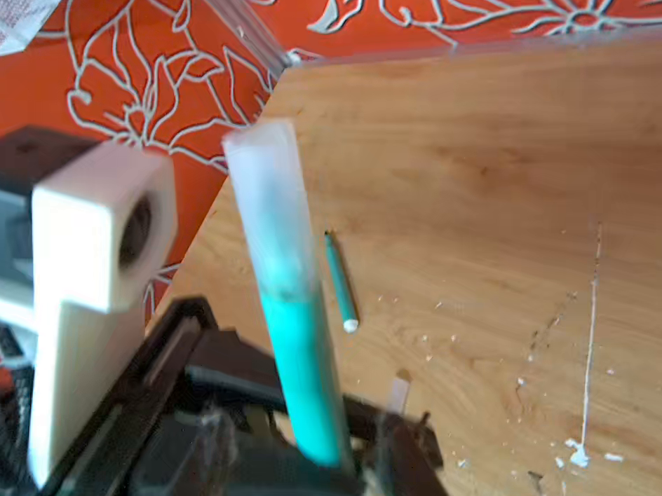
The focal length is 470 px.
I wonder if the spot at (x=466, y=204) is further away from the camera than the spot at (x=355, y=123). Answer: no
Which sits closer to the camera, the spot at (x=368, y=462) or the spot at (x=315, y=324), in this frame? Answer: spot at (x=315, y=324)
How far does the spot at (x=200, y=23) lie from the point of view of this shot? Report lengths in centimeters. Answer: 72.3
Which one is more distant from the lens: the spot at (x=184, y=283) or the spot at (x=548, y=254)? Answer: spot at (x=184, y=283)
